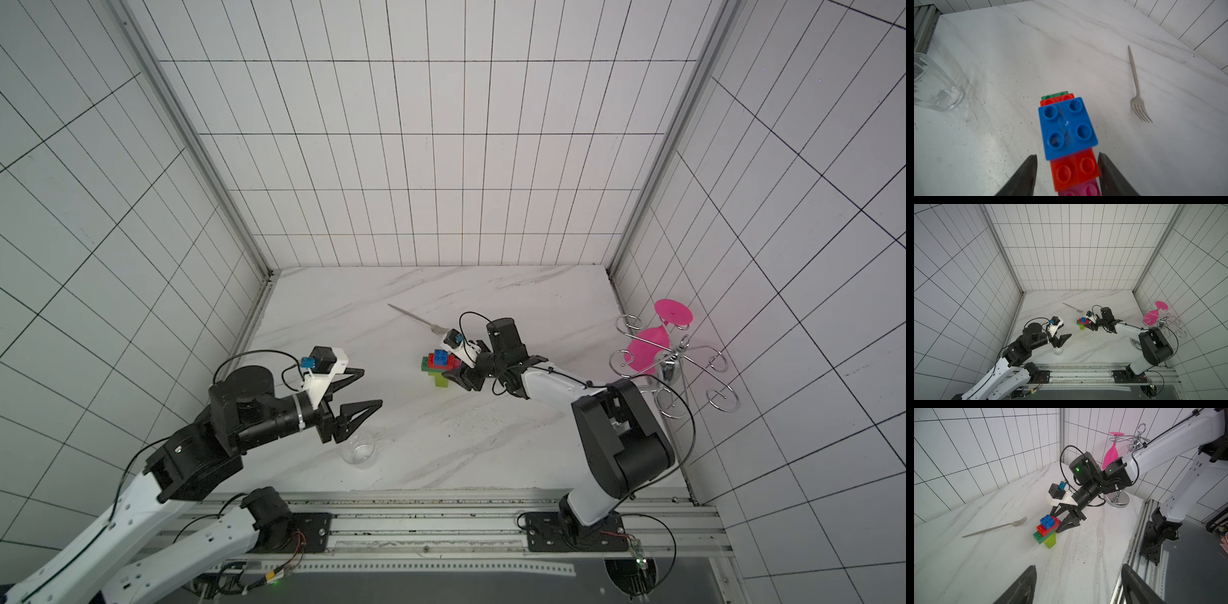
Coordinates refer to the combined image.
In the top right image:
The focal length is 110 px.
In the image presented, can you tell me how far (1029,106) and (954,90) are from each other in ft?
0.543

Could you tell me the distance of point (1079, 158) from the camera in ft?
0.250

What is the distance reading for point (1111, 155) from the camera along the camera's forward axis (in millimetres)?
183

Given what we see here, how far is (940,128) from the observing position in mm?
198

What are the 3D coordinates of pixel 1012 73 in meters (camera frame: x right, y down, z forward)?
(-0.131, -0.055, 0.265)

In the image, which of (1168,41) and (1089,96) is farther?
(1168,41)

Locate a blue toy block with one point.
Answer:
[1066,125]

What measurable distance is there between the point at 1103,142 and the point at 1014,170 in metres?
0.150

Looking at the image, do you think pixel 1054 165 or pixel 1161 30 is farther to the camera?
pixel 1161 30

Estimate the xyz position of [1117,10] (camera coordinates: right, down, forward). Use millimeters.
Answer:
(195, -317, 426)

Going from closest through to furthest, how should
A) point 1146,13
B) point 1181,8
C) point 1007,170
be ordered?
point 1007,170 → point 1181,8 → point 1146,13

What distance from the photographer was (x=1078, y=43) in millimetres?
322

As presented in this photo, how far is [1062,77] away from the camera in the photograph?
0.261 metres

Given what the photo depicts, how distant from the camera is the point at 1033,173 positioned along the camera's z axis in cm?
8.5

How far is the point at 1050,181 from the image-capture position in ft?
0.538

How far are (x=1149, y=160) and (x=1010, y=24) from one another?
49.2cm

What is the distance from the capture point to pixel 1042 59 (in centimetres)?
29.0

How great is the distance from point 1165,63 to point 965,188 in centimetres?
47.5
